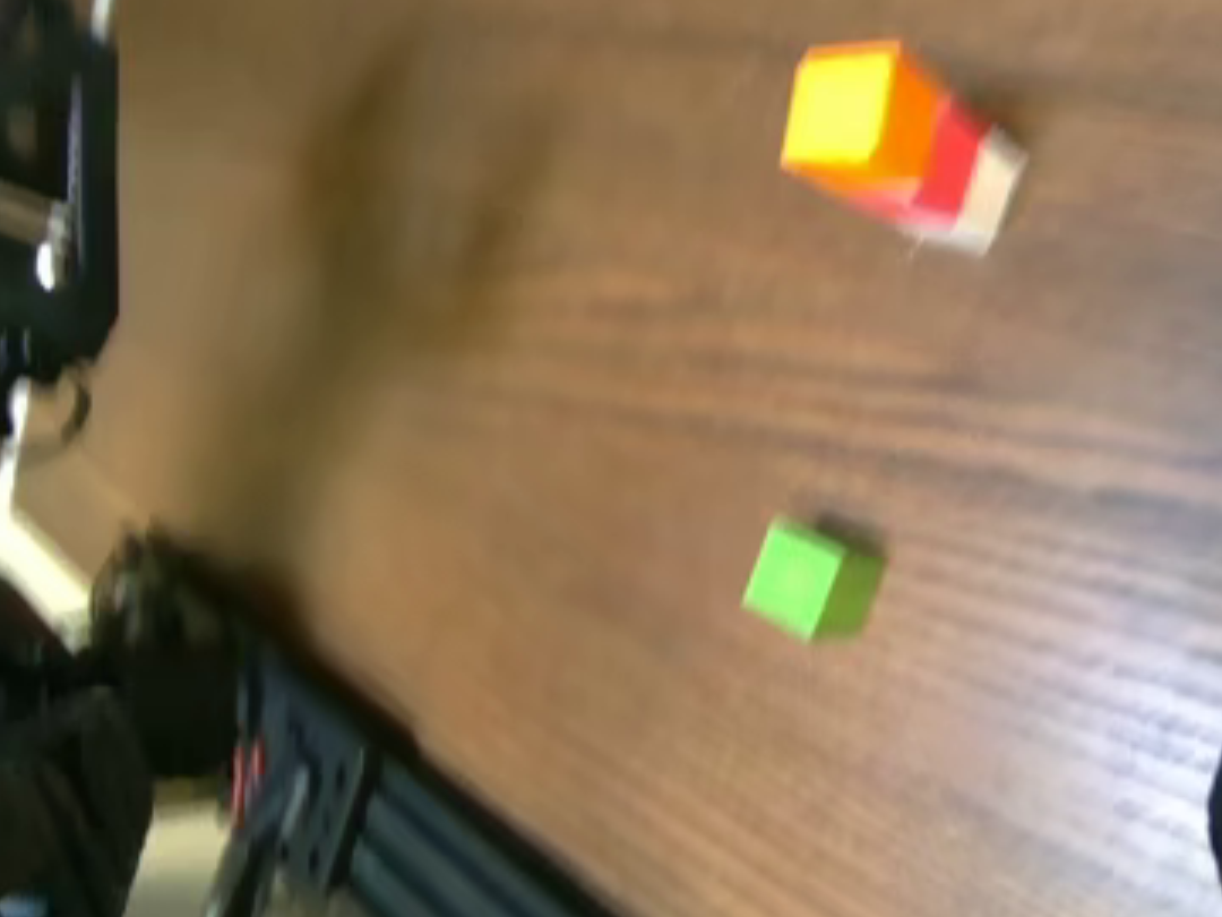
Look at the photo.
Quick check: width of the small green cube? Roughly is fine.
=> 3 centimeters.
